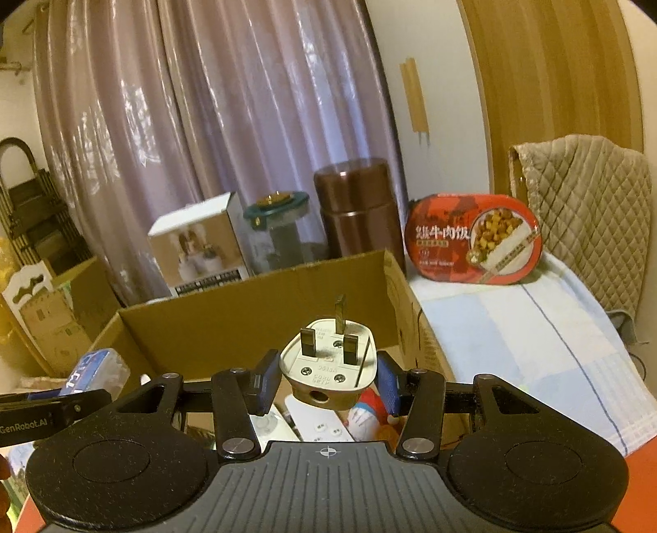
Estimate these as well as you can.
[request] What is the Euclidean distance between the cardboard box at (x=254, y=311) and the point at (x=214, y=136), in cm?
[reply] 113.2
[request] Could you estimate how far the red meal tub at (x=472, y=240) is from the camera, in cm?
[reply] 40.3
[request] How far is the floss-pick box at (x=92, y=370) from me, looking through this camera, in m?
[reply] 0.184
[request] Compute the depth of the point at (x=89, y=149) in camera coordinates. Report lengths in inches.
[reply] 44.4
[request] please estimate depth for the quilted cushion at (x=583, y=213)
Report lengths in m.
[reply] 0.403
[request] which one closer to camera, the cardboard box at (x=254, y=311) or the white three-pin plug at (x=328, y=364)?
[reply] white three-pin plug
